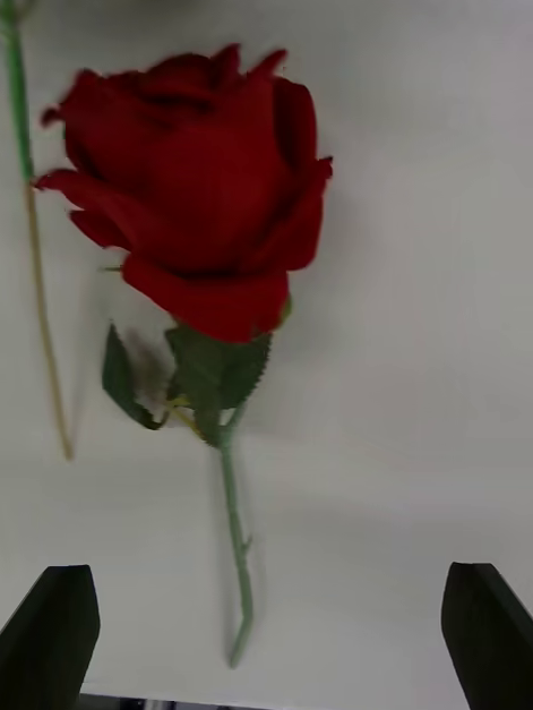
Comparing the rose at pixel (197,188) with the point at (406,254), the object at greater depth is the point at (406,254).
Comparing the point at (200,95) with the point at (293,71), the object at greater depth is the point at (293,71).
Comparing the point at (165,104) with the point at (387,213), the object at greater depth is the point at (387,213).
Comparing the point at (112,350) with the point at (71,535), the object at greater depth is the point at (71,535).
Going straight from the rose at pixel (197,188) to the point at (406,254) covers 4 inches.
